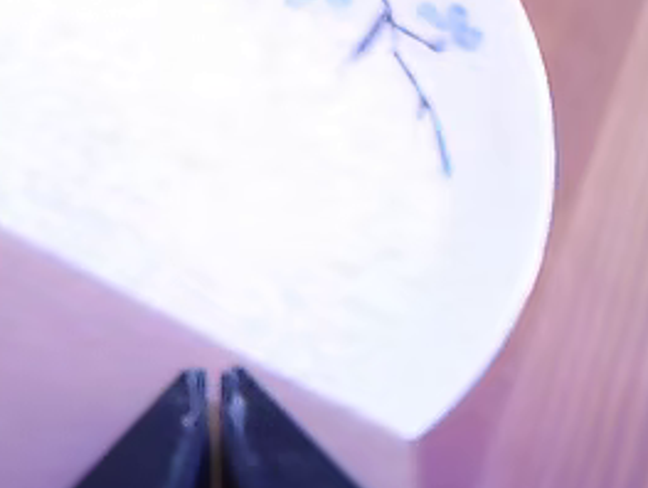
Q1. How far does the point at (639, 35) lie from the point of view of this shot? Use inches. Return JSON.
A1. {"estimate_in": 12.5}

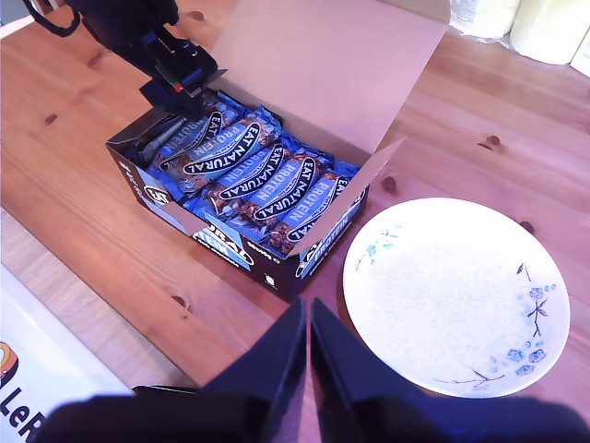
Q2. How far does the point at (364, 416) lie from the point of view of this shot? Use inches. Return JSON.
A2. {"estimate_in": 2.5}

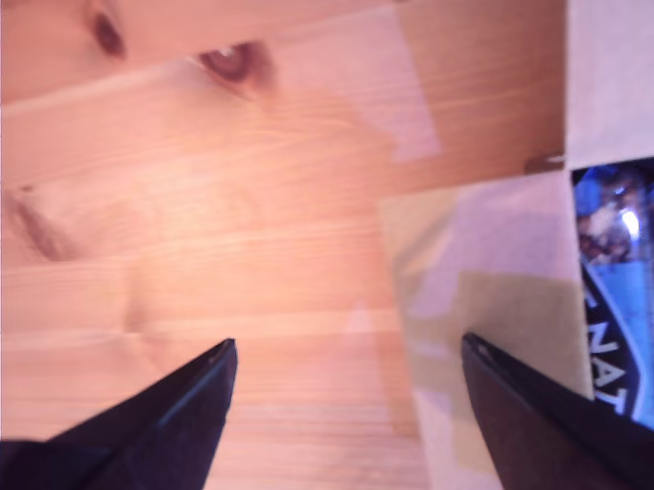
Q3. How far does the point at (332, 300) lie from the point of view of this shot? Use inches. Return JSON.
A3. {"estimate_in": 9.3}

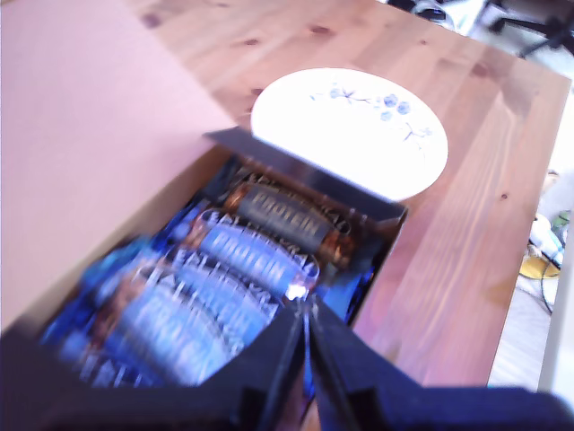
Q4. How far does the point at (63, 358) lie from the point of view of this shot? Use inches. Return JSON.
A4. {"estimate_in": 8.1}

